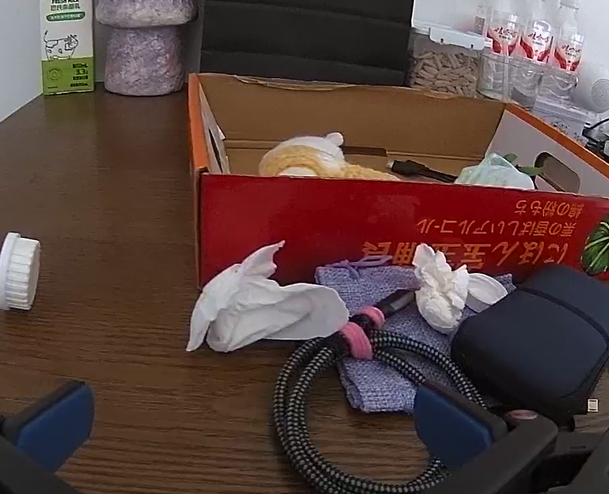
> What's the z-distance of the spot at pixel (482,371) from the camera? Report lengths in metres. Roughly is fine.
0.21 metres
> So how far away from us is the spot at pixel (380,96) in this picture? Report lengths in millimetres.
465 millimetres
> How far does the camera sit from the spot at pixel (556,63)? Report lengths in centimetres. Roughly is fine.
66 centimetres
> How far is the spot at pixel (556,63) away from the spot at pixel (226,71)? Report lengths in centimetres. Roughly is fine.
49 centimetres
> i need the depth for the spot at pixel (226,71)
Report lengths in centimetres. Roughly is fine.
59 centimetres
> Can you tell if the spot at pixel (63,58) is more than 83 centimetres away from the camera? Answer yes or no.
no
